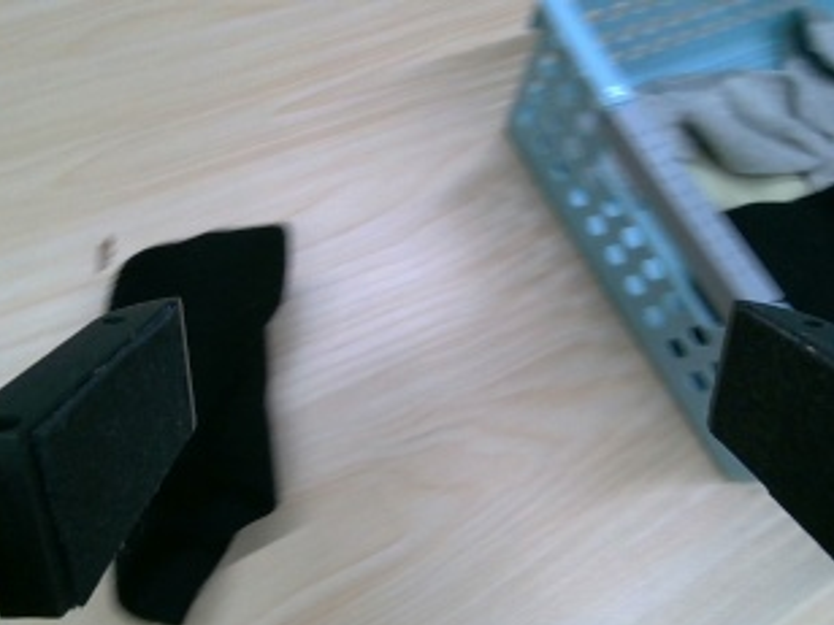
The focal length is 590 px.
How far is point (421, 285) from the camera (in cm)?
25.3
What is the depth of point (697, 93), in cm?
30.2
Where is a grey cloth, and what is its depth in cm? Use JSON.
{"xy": [802, 117], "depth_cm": 29.4}
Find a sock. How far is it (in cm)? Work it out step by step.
Position in the image: (220, 269)
Endpoints: (199, 236), (199, 588)
Size in pixels = 588 − 236 = 352 px
True size ≈ 13.4 cm
Depth = focal length × true size ÷ size in pixels = 590 × 13.4 ÷ 352 = 22.5 cm
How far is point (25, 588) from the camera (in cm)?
6.3
